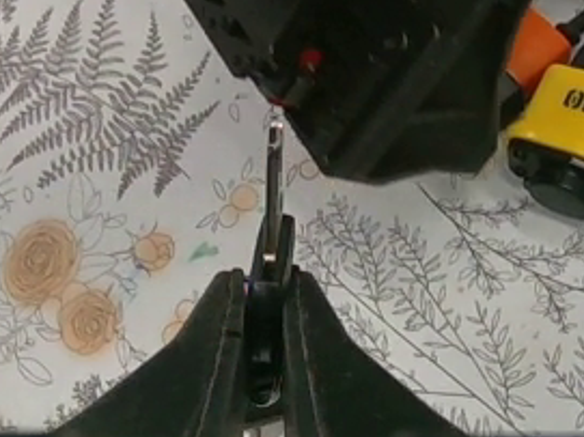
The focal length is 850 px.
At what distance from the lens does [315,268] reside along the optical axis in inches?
12.72

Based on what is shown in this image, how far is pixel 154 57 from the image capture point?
390mm

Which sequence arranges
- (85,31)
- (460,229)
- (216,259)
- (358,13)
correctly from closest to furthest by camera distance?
(358,13)
(460,229)
(216,259)
(85,31)

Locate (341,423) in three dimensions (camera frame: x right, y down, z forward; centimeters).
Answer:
(0.5, 2.0, 8.3)

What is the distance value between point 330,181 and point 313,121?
10.3 cm

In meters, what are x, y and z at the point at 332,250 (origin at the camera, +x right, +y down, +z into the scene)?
(0.015, 0.012, 0.323)

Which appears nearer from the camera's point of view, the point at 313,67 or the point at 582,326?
the point at 313,67

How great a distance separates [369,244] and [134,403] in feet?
0.77

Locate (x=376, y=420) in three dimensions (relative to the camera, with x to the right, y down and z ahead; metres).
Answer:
(0.008, 0.020, 0.083)

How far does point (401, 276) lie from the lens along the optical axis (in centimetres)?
31.0

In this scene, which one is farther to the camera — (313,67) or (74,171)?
(74,171)

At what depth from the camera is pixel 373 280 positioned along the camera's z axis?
0.31 m

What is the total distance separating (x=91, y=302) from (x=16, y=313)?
1.49 inches

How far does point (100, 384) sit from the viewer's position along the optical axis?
33.7 cm

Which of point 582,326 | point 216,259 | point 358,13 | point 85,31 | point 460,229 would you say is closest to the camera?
point 358,13

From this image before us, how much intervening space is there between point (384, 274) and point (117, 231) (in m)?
0.12

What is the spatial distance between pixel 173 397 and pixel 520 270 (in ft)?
0.74

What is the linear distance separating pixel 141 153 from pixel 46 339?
89mm

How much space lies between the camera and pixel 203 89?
37.4 cm

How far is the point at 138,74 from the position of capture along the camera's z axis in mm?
390

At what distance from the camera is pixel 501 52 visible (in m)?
0.23

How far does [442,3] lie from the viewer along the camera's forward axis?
0.683 feet

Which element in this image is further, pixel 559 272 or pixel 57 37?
pixel 57 37
